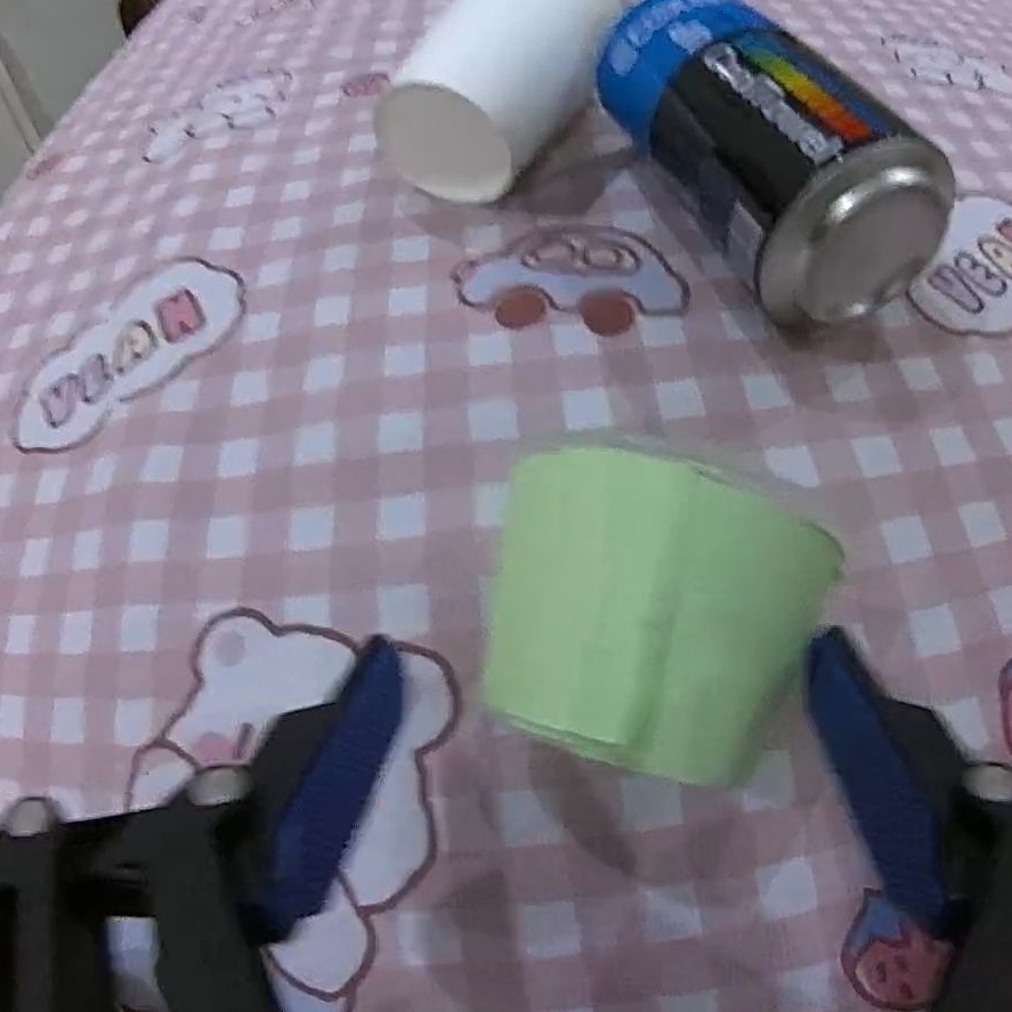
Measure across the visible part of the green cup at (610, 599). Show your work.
True size ≈ 5.0 cm
Endpoints: (498, 567), (803, 655)
Size in pixels = √((803 − 498)² + (655 − 567)²) = 317 px
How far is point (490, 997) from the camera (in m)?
0.107
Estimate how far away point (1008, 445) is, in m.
0.174
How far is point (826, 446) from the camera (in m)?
0.173
